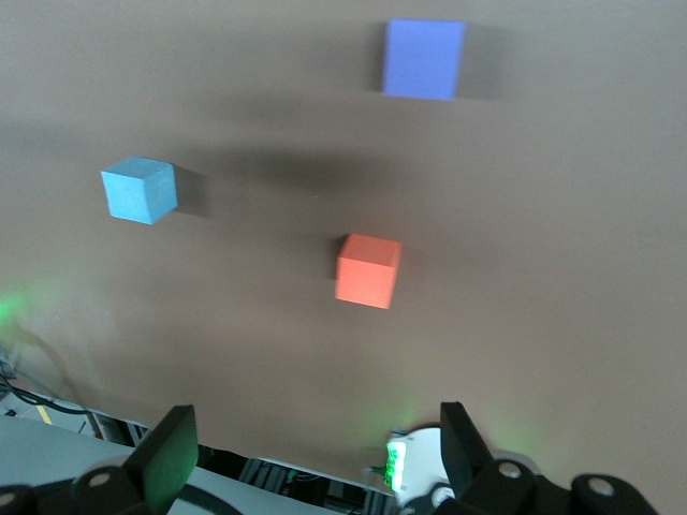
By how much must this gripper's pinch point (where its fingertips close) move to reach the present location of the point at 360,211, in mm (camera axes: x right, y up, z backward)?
(28, 117, -338)

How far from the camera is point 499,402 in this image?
1.981 ft

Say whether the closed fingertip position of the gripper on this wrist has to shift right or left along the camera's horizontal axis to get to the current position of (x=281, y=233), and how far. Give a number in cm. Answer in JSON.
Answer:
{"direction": "left", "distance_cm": 7.4}

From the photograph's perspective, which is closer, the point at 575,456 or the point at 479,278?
the point at 479,278

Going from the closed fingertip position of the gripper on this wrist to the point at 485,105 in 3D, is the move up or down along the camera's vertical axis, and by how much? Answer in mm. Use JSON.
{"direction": "up", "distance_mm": 210}

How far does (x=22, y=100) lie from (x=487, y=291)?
65.3cm

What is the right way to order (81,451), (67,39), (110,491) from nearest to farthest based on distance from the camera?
(110,491), (67,39), (81,451)

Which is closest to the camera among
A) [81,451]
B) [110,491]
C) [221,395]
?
[110,491]

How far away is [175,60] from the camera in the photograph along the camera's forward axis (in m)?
0.46

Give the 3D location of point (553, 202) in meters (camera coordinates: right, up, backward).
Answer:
(0.219, 0.060, -0.436)

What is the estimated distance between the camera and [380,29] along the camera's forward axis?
0.39 metres

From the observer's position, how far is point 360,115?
1.448 feet

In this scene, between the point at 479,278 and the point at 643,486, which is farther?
the point at 643,486

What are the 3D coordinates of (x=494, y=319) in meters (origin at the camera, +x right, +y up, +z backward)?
(0.190, -0.077, -0.531)

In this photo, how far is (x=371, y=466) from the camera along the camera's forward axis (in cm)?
77.1

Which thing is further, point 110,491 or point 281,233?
point 281,233

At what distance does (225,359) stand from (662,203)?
0.65 meters

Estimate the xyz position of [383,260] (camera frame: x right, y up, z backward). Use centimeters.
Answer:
(4.3, -0.1, -47.8)

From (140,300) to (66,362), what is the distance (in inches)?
12.95

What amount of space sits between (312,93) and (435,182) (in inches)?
6.43

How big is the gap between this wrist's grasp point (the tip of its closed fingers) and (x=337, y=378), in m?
0.52

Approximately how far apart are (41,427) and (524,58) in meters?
1.11

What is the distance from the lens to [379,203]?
48.9 cm

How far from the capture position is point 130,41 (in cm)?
46.3

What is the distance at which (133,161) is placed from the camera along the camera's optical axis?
0.53m

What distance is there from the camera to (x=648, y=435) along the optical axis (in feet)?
1.85

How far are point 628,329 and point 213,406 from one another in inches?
27.64
